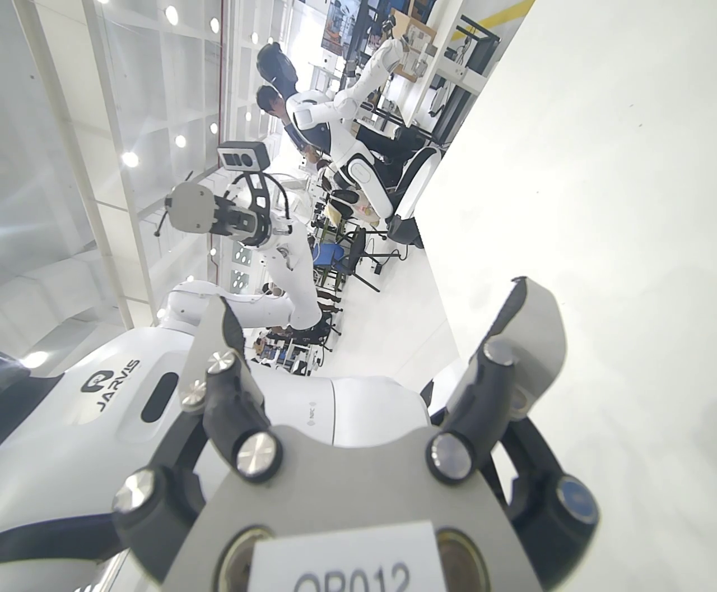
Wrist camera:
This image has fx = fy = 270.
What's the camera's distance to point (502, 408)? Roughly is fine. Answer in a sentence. From where the picture was taken, point (502, 408) is about 63 mm away.
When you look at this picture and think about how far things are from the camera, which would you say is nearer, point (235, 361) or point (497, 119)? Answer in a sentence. Of point (235, 361) and point (497, 119), the camera is closer to point (235, 361).
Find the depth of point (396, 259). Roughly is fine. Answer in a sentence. Seen from the camera, point (396, 259) lies at a depth of 2752 mm.
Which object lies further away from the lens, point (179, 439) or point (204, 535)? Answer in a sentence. In terms of distance to the camera, between point (179, 439) and point (204, 535) the larger belongs to point (179, 439).
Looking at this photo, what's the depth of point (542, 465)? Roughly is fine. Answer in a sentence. The estimated depth of point (542, 465) from the camera is 68 mm.
